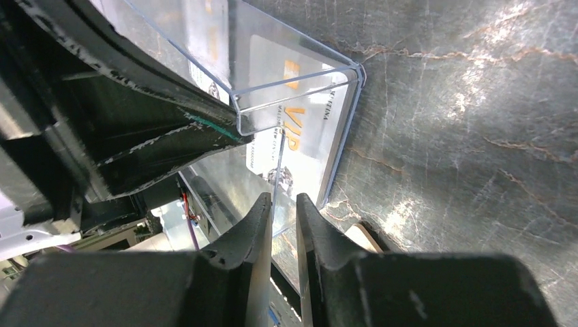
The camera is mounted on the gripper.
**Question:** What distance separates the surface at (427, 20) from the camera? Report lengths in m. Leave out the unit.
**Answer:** 0.098

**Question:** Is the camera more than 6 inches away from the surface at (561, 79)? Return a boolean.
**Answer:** False

